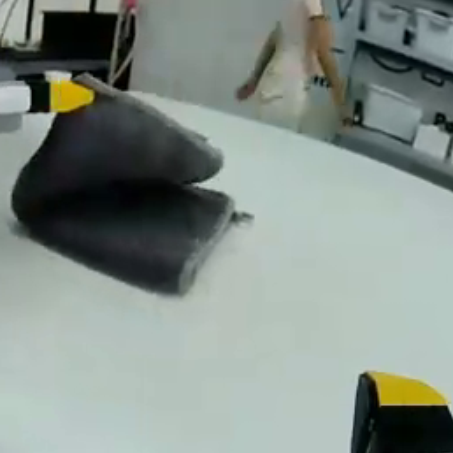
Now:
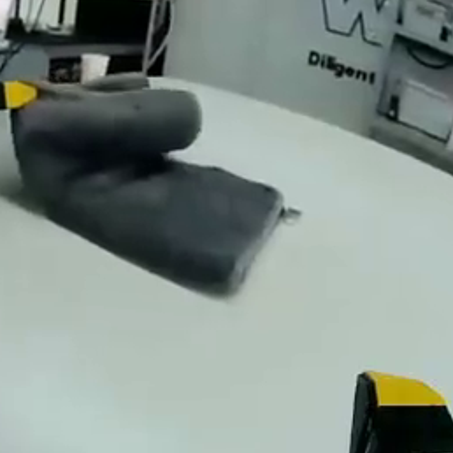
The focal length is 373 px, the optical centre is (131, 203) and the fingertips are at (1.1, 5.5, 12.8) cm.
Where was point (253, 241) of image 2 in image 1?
[204, 244]
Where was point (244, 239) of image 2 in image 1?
[196, 243]
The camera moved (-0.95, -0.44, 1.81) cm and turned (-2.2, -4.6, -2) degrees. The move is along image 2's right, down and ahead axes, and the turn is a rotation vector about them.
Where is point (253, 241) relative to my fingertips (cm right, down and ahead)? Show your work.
In image 1: (204, 244)
Lens distortion: too large to triangulate
Estimated depth ≈ 31.9 cm
Right of the camera ≈ 10.9 cm
Down from the camera ≈ 3.4 cm
From the fingertips = (right, down, depth) − fingertips = (10.9, 3.4, 31.9) − (1.1, 5.5, 12.8) = (9.8, -2.1, 19.1) cm
Between the fingers? no
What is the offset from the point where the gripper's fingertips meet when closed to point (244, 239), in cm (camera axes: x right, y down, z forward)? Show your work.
In image 1: (196, 243)
Lens distortion: too large to triangulate
Estimated depth ≈ 31.4 cm
Right of the camera ≈ 9.9 cm
Down from the camera ≈ 3.1 cm
From the fingertips = (right, down, depth) − fingertips = (9.9, 3.1, 31.4) − (1.1, 5.5, 12.8) = (8.8, -2.4, 18.6) cm
Between the fingers? no
